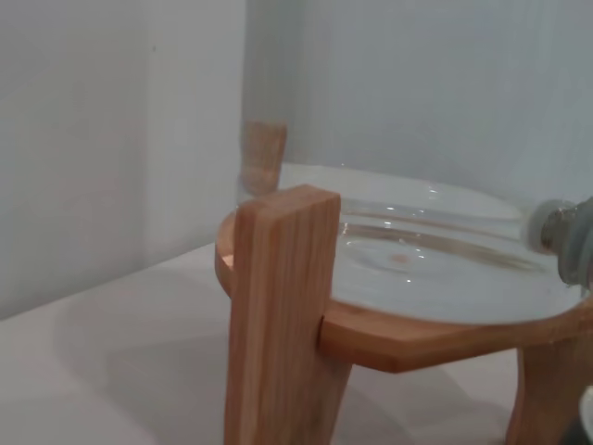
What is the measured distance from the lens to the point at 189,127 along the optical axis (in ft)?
1.403

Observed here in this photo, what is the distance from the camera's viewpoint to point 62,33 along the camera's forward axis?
32.6 centimetres

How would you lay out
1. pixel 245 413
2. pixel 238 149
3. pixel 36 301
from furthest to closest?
pixel 238 149 > pixel 36 301 > pixel 245 413

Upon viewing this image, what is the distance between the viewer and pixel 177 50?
396 mm

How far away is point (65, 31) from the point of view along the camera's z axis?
1.072 feet

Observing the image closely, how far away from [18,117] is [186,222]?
6.40 inches

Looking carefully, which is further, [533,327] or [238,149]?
[238,149]

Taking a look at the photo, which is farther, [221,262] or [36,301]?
[36,301]

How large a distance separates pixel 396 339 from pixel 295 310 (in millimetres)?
32

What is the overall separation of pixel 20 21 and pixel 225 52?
160 mm

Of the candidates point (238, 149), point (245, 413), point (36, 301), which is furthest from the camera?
point (238, 149)

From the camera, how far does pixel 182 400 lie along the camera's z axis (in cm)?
28.4

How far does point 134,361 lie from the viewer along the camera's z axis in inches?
12.29

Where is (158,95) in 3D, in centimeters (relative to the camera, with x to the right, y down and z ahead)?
(-9.2, -9.0, 39.5)

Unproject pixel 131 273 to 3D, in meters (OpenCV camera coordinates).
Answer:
(-0.120, 0.036, 0.426)

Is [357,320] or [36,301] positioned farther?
[36,301]

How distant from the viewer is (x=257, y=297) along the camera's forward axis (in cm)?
15.1

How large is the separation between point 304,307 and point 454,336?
4.8 centimetres

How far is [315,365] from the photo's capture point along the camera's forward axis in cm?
17.8

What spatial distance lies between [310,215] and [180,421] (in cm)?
16.2

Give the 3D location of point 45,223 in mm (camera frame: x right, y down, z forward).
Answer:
(-153, -1, 358)

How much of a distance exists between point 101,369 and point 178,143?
0.185 meters

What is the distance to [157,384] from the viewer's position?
29.5cm
